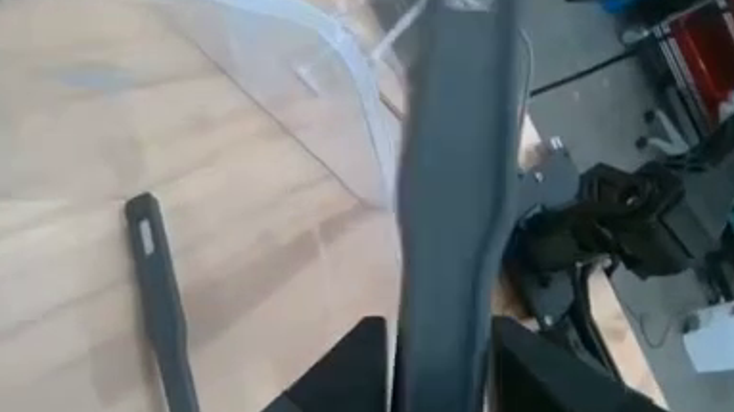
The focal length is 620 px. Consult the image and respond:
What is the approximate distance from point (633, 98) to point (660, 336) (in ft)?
5.024

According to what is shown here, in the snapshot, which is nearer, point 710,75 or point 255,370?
point 255,370

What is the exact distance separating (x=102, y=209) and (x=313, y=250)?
0.136 meters

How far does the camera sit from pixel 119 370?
290 millimetres

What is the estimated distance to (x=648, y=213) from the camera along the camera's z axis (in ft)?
1.505

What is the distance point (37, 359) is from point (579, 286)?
0.470 m

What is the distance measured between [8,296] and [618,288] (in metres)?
2.882

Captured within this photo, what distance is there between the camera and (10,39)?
1.025ft

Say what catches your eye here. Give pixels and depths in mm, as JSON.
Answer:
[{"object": "grey brush", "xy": [455, 121], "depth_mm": 76}]

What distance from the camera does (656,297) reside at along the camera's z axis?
10.132 ft

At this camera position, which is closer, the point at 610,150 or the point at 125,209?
the point at 125,209

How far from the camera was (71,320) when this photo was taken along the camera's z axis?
28.4 centimetres

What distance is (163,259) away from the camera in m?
0.322

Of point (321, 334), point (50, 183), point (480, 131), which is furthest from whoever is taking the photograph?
point (321, 334)

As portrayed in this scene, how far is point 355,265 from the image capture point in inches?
16.78

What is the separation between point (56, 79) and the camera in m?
0.322

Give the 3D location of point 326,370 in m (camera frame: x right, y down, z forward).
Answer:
(-0.005, 0.022, 0.081)

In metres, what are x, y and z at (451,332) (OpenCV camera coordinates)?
(0.011, 0.016, 0.077)
